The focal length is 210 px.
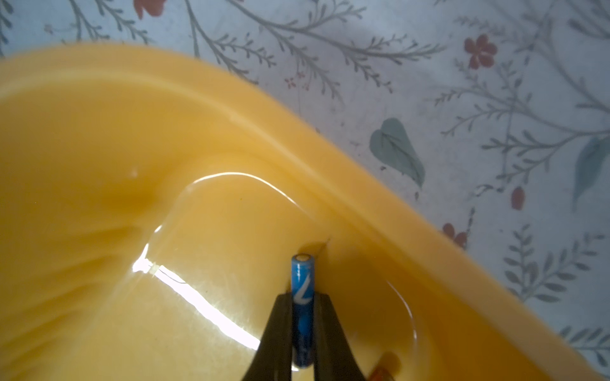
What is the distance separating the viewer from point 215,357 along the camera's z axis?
0.338 feet

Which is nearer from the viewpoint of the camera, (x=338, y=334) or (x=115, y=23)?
(x=338, y=334)

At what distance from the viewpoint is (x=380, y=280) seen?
0.330 ft

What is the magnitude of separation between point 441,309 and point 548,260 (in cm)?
5.4

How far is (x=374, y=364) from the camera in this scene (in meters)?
0.102

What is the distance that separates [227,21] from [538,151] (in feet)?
0.510

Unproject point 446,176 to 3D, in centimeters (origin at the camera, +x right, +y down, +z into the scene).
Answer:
(6.7, -0.5, 10.0)

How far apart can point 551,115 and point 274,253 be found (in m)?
0.141

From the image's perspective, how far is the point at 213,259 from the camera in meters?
0.100

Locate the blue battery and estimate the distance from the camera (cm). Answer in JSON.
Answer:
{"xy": [302, 274], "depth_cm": 8.4}

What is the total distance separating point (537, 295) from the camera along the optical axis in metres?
0.100

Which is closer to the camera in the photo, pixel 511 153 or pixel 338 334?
pixel 338 334

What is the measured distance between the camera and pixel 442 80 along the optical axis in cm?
9.9

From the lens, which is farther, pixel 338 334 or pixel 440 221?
pixel 440 221

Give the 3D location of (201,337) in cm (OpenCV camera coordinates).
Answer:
(-4.8, 6.7, 10.2)

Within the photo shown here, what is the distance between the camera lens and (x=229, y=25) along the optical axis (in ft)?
0.328

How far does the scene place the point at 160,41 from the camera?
101 millimetres

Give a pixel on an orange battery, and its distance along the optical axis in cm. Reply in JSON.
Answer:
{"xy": [384, 367], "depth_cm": 10.2}

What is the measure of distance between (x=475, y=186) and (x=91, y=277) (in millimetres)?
172
